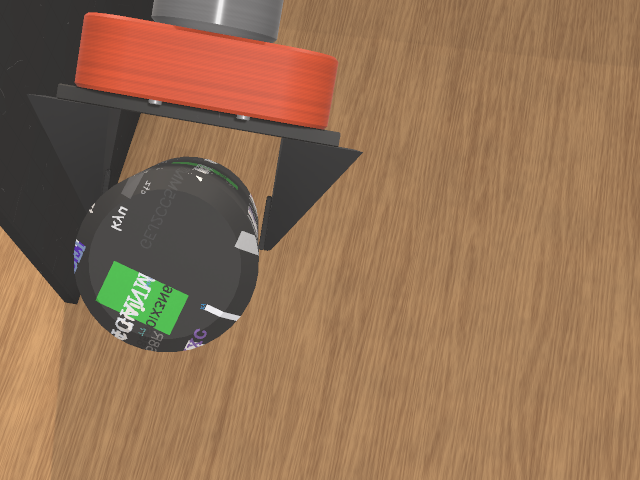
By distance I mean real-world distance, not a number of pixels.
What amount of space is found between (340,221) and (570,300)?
357mm

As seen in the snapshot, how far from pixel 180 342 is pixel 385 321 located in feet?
3.663

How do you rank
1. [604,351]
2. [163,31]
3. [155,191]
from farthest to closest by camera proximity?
[604,351]
[163,31]
[155,191]

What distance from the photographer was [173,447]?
139.7 cm

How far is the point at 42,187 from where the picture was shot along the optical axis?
1.340 metres

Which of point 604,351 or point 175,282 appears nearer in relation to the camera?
point 175,282

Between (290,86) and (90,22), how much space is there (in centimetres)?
8.0

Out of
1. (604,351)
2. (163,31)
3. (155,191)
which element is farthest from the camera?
(604,351)

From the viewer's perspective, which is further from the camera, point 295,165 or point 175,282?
point 295,165

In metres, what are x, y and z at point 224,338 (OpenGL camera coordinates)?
(-0.138, -0.143, -1.461)

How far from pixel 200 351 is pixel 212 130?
0.376m

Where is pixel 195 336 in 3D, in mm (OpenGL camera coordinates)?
(-42, -33, -343)

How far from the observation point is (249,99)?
0.382m

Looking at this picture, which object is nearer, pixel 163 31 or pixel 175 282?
pixel 175 282

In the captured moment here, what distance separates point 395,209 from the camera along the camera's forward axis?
60.09 inches

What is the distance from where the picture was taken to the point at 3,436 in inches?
56.23

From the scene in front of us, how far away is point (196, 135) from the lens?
5.315 ft

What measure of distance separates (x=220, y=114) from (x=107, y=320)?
0.331ft

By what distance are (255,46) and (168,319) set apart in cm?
11.0

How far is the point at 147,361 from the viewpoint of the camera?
1457 millimetres

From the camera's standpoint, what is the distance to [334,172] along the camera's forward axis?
0.395 m

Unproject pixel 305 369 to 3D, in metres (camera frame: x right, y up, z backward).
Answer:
(-0.021, -0.184, -1.428)

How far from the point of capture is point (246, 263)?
1.121 feet
